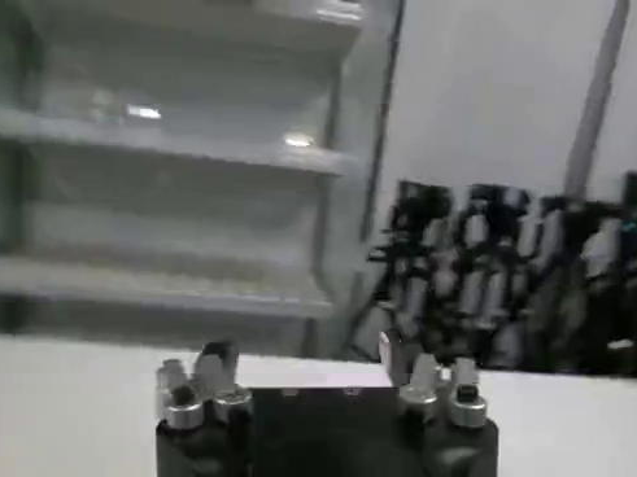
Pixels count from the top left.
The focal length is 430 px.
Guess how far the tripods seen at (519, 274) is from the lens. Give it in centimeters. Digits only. 152.7
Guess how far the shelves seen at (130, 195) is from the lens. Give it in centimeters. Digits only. 129.5
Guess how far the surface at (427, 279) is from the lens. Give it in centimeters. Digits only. 116.0
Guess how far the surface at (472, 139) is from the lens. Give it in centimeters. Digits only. 168.3
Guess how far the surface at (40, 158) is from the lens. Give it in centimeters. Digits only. 122.7
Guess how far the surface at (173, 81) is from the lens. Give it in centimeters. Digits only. 129.3
